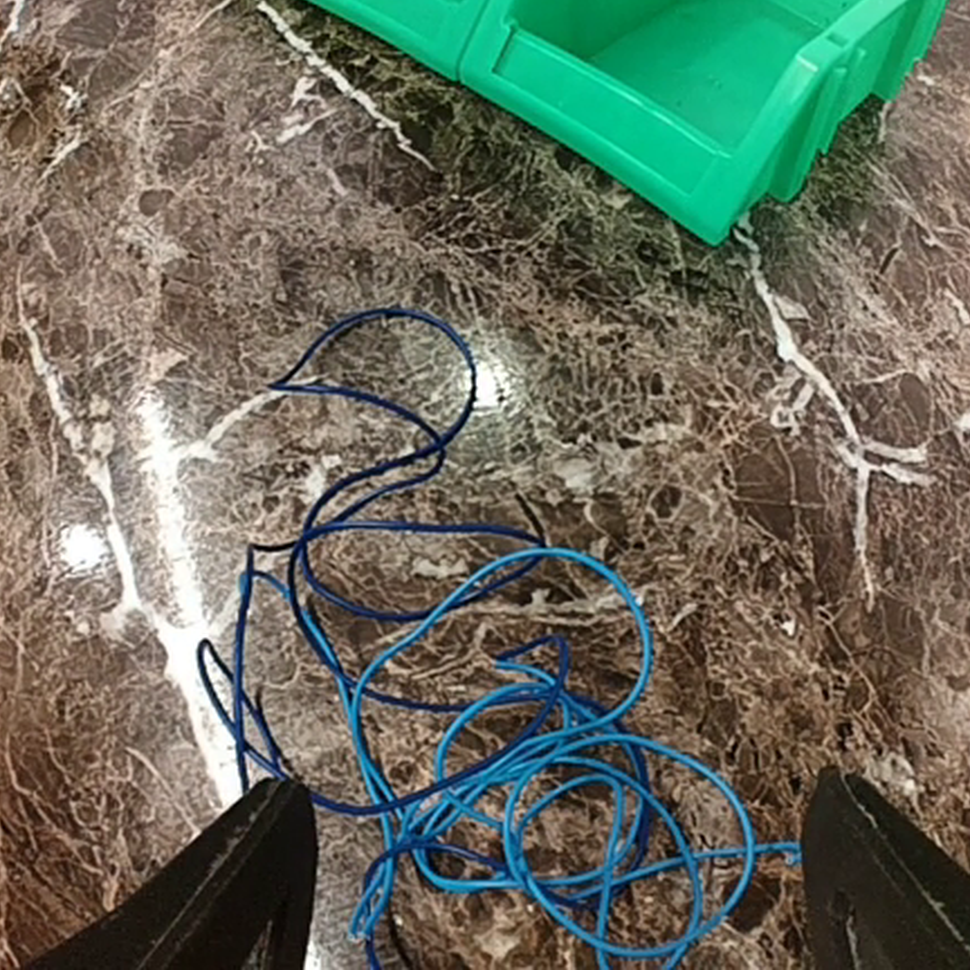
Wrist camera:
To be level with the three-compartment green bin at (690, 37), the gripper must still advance 29.8 centimetres.
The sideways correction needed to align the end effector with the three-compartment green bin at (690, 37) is 5.9 centimetres to the right.
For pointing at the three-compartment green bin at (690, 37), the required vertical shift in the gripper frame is up.
